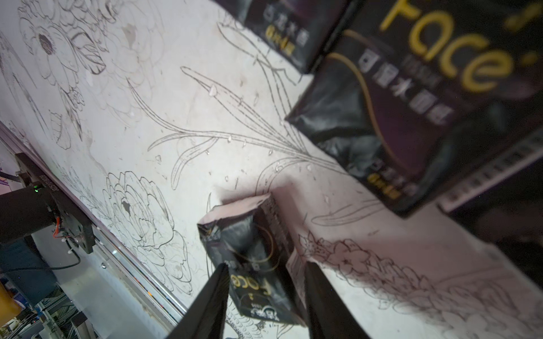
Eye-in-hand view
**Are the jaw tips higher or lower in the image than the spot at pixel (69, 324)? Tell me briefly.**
In the image, the jaw tips appear higher than the spot at pixel (69, 324).

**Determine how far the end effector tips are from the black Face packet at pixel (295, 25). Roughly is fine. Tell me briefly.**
About 4 in straight-line.

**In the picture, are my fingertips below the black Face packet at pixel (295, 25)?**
Yes.

